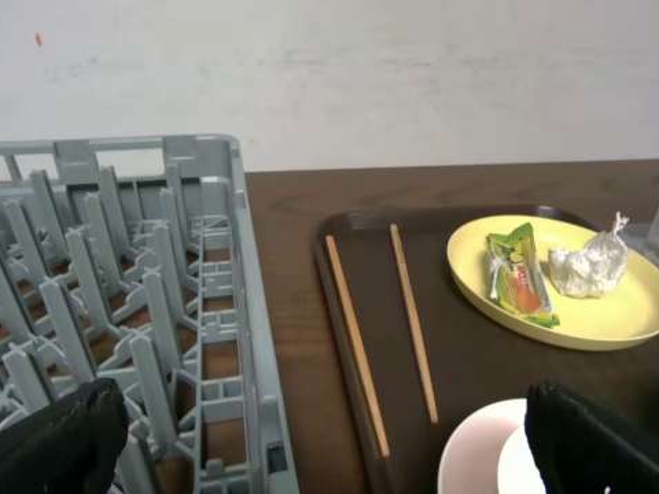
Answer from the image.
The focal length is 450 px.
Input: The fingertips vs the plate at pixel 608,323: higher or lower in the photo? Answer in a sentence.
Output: The fingertips are lower in the photo.
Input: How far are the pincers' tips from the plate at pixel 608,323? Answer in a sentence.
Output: The straight-line distance between the gripper tips and the plate at pixel 608,323 is 13.4 inches.
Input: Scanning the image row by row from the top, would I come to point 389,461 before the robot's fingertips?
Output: No.
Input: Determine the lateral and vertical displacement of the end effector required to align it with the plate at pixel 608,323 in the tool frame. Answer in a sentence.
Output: To line the gripper up with the plate at pixel 608,323 in its own frame, it should move 8.9 inches to the right and 5.3 inches down.
